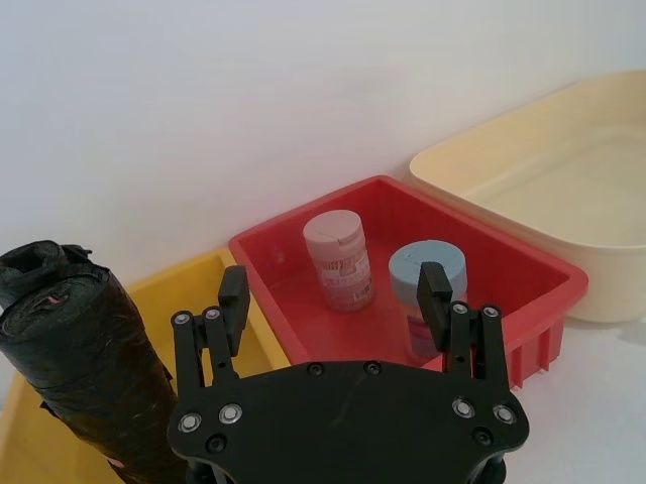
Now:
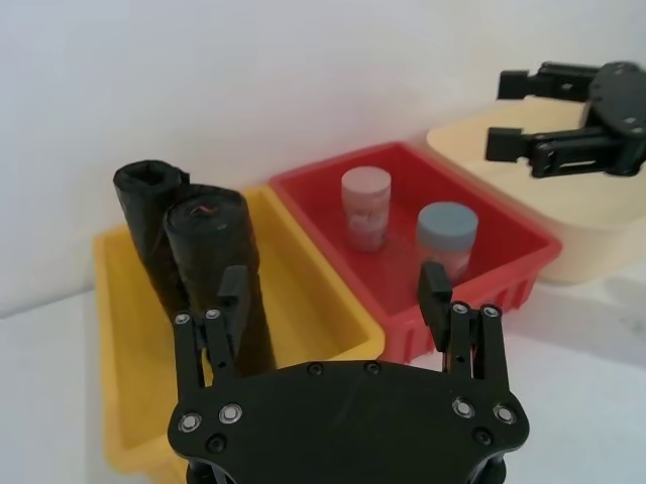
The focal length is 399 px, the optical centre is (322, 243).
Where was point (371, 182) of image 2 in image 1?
[338, 227]
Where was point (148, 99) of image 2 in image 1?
[60, 171]
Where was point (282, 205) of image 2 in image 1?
hidden
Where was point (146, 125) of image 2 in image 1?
[63, 200]
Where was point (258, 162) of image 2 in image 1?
[210, 223]
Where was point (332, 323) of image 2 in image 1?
hidden
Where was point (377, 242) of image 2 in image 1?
[358, 299]
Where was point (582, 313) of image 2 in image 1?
[642, 363]
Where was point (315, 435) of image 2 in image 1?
on the gripper
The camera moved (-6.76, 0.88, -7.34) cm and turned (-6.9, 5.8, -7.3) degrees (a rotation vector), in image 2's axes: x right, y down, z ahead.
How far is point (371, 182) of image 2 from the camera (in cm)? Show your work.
Match in image 1: (338, 227)
Lens distortion: small
Without the rotation = (338, 227) rotated by (6.9, -5.8, 7.3) degrees = (303, 178)
Shift in x = 303 - 371 = -68 px
Pixels from centre = 303 - 322 = -19 px
Depth = (focal length · move right - pixels from centre · move ahead) / shift = (399 · (-6.76) - (-19) · (-7.34)) / (-68) = (-2697.24 - 139.46) / (-68) = -2836.7 / (-68) = 41.7 cm
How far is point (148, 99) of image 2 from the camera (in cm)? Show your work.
Match in image 1: (60, 171)
Lens distortion: small
Without the rotation = (60, 171) rotated by (6.9, -5.8, 7.3) degrees = (3, 73)
Shift in x = 3 - 148 = -145 px
Pixels from centre = 3 - 322 = -319 px
Depth = (focal length · move right - pixels from centre · move ahead) / shift = (399 · (-6.76) - (-319) · (-7.34)) / (-145) = (-2697.24 - 2341.46) / (-145) = -5038.7 / (-145) = 34.7 cm
